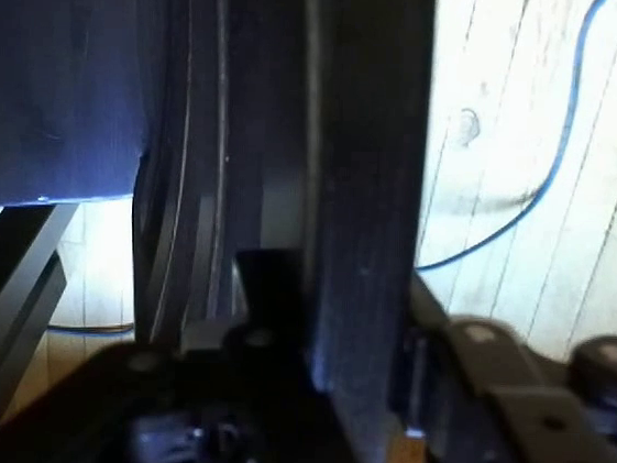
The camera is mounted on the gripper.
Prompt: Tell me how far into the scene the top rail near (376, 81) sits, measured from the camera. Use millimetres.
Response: about 115 mm

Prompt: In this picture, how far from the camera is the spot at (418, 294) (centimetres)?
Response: about 15.3 cm

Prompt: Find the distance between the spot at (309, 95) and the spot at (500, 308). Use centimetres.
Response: about 124.1 cm

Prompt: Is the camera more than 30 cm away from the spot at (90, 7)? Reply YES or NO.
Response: YES

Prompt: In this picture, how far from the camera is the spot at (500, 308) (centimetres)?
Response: about 131.4 cm

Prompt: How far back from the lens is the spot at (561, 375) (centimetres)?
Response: about 13.0 cm

